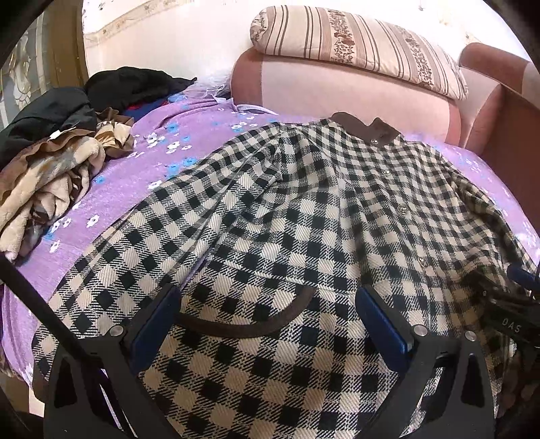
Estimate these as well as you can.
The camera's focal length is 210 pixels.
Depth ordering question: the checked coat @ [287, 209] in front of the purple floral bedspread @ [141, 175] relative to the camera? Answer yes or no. Yes.
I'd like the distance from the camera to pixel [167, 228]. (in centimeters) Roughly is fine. 18
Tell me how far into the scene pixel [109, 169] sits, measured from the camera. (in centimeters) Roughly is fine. 30
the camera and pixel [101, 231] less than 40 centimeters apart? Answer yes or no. Yes.
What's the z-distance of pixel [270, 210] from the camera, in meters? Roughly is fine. 0.21
